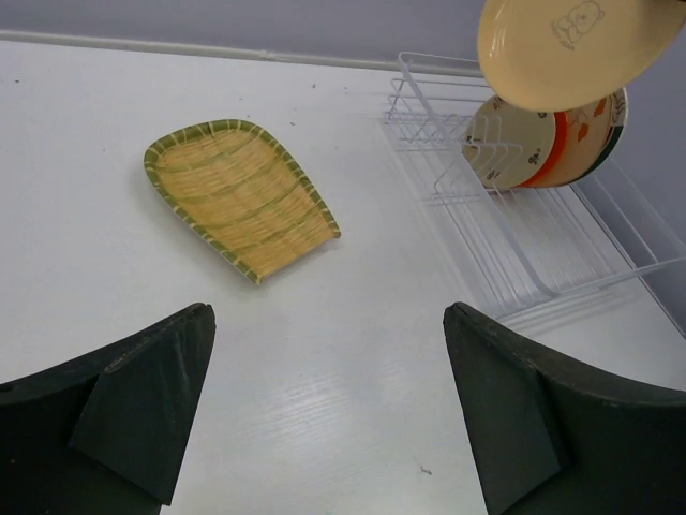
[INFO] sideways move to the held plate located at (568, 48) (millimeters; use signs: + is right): 240
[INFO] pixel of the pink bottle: can't see any pink bottle
